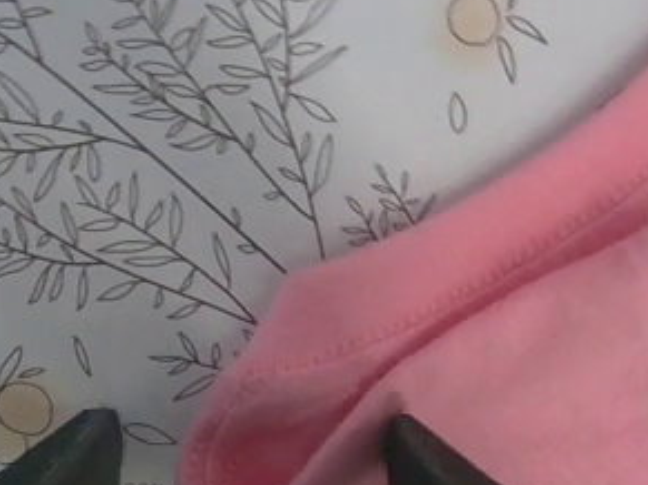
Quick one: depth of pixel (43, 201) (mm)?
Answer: 139
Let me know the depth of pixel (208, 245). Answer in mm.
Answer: 143
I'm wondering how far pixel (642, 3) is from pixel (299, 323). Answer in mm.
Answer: 73
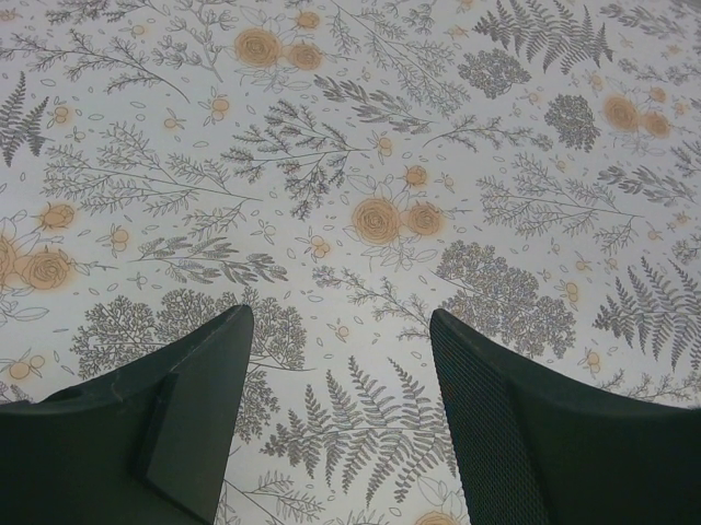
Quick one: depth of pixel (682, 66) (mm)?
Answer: 458
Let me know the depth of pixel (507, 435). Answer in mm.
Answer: 79
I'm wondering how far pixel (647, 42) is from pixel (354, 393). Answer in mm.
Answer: 486
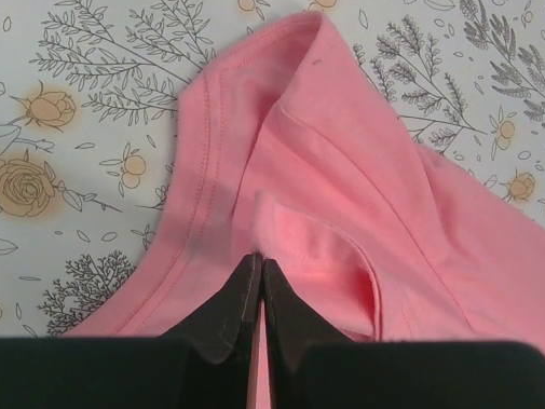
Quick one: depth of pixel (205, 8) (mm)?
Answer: 206
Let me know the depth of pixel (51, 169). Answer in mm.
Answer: 195
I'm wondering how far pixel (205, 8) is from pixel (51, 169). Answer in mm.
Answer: 107
